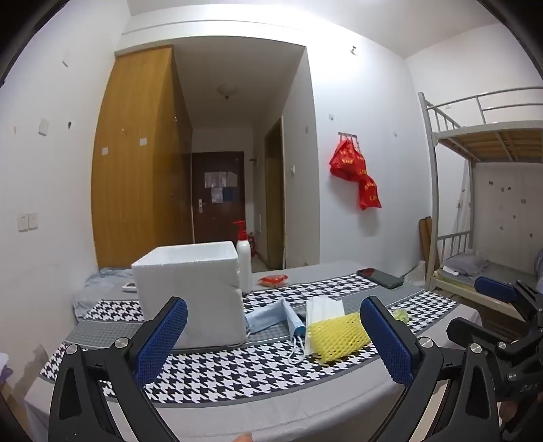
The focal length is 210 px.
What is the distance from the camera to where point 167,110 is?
60.40 inches

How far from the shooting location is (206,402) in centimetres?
19.9

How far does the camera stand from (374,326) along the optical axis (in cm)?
8.9

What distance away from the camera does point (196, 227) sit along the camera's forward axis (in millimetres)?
3855

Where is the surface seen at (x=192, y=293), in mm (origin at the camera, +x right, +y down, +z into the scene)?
(-126, 89, 302)

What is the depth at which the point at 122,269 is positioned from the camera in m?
1.30

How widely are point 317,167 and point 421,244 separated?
1611 millimetres

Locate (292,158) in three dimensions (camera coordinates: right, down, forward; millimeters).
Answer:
(202, -802, 2030)

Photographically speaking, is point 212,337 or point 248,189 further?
point 248,189

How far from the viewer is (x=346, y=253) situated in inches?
67.37

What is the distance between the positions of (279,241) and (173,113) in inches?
89.02

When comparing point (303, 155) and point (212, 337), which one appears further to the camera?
point (303, 155)

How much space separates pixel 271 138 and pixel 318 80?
4.605 feet

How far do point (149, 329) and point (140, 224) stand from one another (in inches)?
62.15

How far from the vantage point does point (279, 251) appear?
3.12 m

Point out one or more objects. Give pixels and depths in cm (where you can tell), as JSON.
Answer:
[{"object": "bunk bed", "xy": [486, 148]}, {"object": "yellow foam net", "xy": [339, 337]}, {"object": "white foam box", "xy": [190, 289], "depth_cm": 30.0}]

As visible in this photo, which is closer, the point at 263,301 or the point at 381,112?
the point at 263,301

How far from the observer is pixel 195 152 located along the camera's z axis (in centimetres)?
364.5
